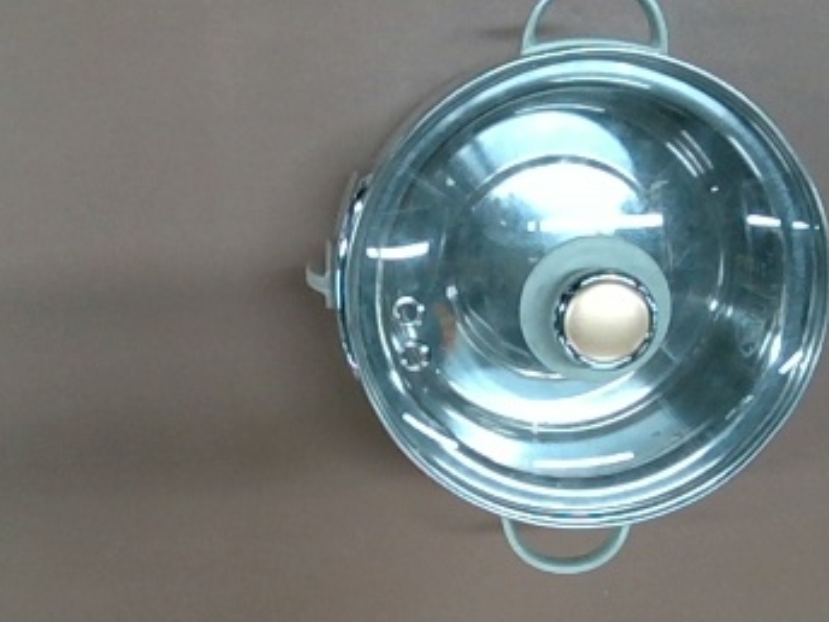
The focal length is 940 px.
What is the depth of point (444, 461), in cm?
48.6
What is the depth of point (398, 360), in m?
0.496
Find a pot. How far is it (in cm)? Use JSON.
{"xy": [577, 273], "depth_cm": 41.5}
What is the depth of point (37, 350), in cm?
60.4
